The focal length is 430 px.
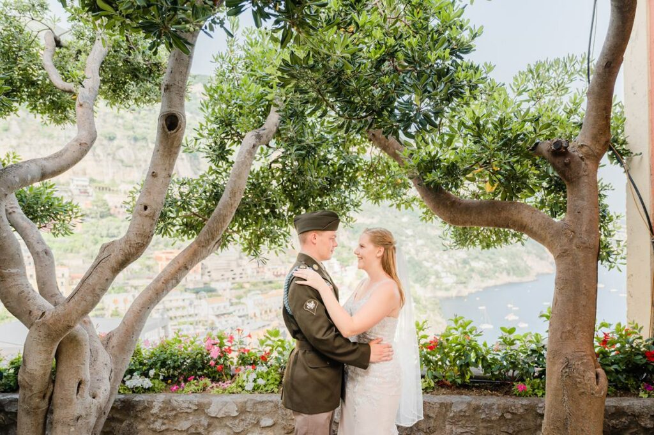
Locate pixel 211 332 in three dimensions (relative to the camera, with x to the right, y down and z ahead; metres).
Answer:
(-1.14, 1.14, 4.30)

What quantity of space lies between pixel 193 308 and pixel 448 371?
188 inches

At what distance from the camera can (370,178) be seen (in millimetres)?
4332

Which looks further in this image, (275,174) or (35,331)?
(275,174)

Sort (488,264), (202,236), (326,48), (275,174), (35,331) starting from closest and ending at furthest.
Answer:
(326,48) → (35,331) → (202,236) → (275,174) → (488,264)

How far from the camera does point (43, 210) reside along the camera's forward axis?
3770mm

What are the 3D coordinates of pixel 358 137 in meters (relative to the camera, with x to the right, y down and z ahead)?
(0.31, -0.79, 4.29)

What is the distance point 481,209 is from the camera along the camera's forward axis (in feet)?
9.35

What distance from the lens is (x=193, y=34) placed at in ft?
7.99

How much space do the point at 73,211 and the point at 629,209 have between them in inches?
206

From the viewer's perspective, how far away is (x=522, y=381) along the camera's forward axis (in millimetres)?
3596

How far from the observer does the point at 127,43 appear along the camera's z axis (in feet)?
13.8

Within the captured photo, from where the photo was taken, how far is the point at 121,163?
889cm

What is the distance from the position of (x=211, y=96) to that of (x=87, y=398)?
2.47 meters

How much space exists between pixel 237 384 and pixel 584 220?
295 centimetres

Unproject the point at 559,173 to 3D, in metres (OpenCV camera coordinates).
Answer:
(1.41, -0.27, 2.62)

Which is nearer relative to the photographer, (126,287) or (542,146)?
(542,146)

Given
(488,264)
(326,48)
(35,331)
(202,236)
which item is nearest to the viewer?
(326,48)

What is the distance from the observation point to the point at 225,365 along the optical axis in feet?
13.2

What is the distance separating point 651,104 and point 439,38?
2588mm

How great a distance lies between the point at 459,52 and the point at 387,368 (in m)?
1.97

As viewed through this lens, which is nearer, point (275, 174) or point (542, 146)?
point (542, 146)

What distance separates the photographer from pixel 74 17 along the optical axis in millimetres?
3725
